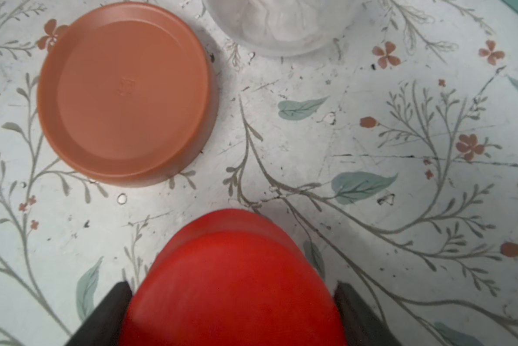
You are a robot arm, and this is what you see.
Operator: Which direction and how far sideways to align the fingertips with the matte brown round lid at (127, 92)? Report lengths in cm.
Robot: 5.1 cm to the left or so.
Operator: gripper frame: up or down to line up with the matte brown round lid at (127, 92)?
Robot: Move up.
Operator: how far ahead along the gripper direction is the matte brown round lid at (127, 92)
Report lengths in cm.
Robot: 6.6 cm.
